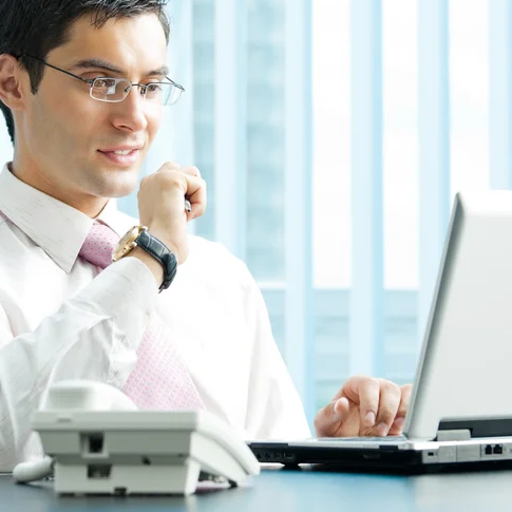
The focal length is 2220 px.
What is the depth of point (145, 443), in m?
1.66
